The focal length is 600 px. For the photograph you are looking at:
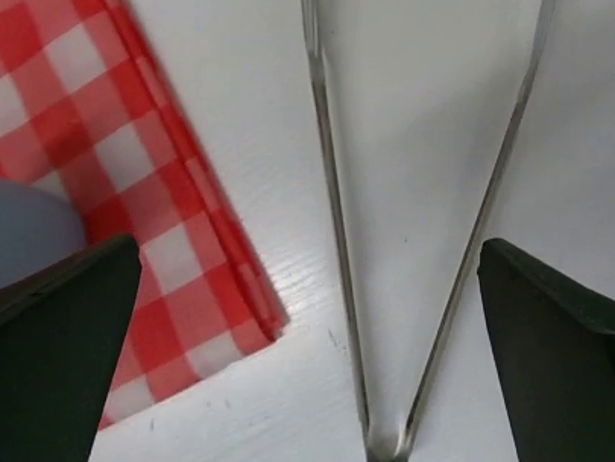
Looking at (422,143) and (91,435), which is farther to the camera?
(422,143)

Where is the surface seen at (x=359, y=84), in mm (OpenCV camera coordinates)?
(28, -79, 316)

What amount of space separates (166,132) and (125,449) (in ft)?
0.59

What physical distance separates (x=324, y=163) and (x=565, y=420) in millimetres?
236

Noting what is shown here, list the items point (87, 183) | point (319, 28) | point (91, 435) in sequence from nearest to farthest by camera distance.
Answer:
point (91, 435), point (319, 28), point (87, 183)

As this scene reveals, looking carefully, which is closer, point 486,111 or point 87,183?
point 486,111

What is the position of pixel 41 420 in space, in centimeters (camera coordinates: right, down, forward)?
(-4.6, 3.2, 10.8)

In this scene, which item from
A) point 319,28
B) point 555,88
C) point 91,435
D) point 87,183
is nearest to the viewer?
point 91,435

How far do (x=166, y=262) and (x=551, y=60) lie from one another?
0.23 m

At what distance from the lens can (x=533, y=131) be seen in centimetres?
30.1

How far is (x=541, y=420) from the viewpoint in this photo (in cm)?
10.9

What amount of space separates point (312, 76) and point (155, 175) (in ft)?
0.34

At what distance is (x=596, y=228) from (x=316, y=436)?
0.601ft

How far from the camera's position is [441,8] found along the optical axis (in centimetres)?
30.6

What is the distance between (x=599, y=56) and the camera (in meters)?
0.29

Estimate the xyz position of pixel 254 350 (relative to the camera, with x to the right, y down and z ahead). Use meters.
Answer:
(-0.028, 0.062, 0.324)

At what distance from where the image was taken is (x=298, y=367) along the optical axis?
0.33m

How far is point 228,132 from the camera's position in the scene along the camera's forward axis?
331 mm

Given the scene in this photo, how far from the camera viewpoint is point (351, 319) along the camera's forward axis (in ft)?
1.06

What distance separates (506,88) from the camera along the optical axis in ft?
0.99

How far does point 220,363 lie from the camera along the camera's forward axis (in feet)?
1.07

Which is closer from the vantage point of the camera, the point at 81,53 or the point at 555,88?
the point at 555,88
